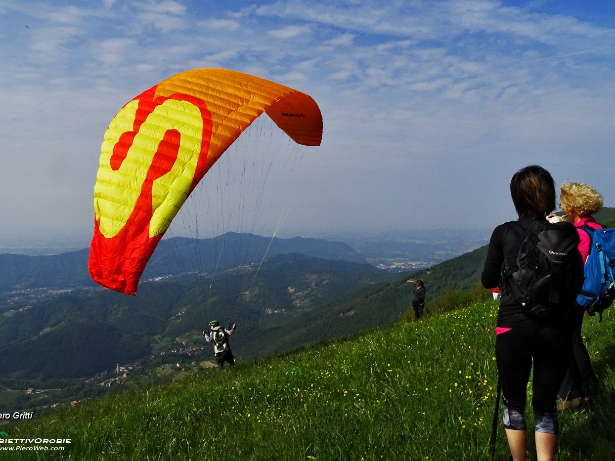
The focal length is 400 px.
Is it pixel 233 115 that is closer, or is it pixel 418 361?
pixel 418 361

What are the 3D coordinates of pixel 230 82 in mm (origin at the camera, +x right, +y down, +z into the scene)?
(-1948, -3725, 9919)

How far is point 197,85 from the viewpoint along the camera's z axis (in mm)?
9644

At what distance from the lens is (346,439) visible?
443 cm

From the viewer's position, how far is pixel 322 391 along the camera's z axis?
611cm

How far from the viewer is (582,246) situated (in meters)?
3.80

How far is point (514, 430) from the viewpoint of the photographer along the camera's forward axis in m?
3.13

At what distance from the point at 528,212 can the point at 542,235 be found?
0.95 ft

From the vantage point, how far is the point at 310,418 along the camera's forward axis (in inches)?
200

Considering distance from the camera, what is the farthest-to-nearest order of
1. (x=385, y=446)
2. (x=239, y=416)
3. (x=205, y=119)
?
1. (x=205, y=119)
2. (x=239, y=416)
3. (x=385, y=446)

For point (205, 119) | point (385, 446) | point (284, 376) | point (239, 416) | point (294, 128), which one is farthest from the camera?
point (294, 128)

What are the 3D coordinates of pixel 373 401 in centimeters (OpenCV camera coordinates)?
(87, 224, 523)

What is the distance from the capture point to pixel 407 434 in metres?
4.26

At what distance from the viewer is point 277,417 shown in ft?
18.3

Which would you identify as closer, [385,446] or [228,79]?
[385,446]

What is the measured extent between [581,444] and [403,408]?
1810mm

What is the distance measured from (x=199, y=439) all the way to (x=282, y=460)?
1.62m

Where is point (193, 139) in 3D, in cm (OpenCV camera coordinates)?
(-253, -202, 870)

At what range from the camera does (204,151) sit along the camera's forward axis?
8.46m

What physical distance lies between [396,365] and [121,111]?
335 inches

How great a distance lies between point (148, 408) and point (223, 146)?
5.28m

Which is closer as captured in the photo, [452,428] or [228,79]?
[452,428]

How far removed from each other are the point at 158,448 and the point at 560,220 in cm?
557
